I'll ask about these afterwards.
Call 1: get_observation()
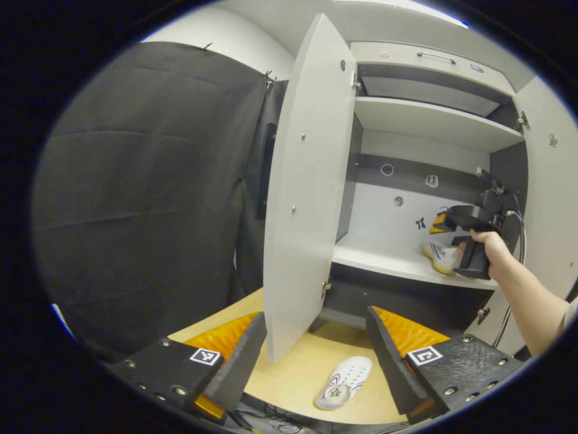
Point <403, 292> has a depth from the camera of 21.8 inches.
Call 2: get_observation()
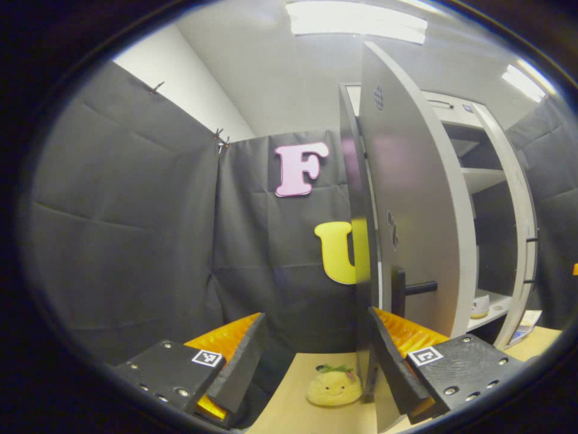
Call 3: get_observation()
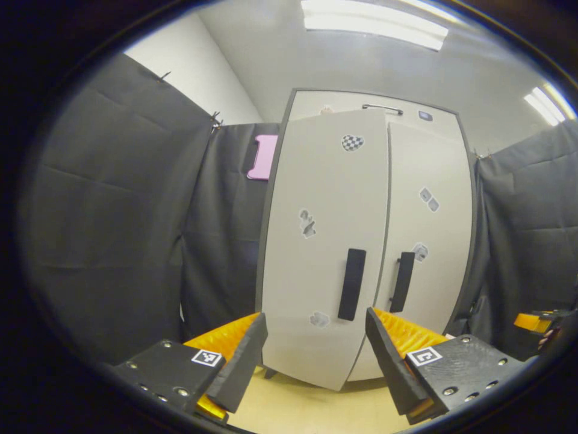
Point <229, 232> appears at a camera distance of 42.0 inches.
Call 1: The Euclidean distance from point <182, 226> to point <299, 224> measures 31.5 inches.
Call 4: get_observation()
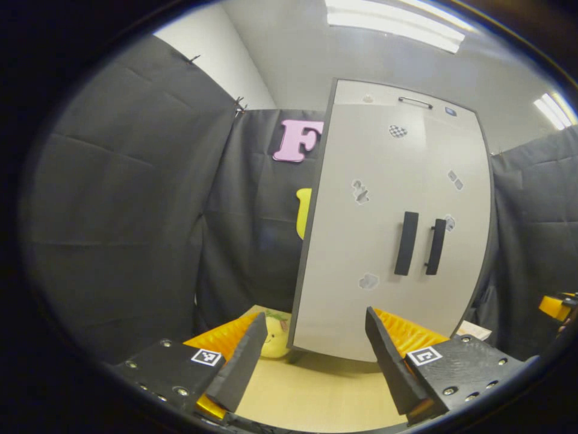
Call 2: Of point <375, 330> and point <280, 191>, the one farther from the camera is point <280, 191>.
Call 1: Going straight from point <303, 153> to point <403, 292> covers 25.5 inches.
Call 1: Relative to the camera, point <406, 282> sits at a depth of 22.5 inches.
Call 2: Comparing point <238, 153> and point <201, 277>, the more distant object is point <238, 153>.
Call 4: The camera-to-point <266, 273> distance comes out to 41.9 inches.
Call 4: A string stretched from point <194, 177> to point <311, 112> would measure 35.6 inches.
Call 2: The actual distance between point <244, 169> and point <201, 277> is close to 27.7 inches.
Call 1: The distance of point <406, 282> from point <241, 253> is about 38.0 inches.
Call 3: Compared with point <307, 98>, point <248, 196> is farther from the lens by 24.4 inches.
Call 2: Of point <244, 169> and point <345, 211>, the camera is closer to point <345, 211>.
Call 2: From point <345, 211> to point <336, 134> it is 21.6 inches.
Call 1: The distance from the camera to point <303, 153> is 9.0 inches.
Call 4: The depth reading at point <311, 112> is 45.3 inches.
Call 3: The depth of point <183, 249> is 41.9 inches.
